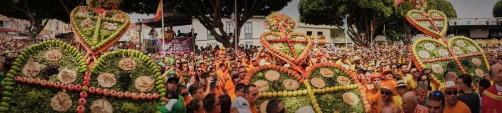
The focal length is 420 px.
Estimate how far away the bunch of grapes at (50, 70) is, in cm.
496.5
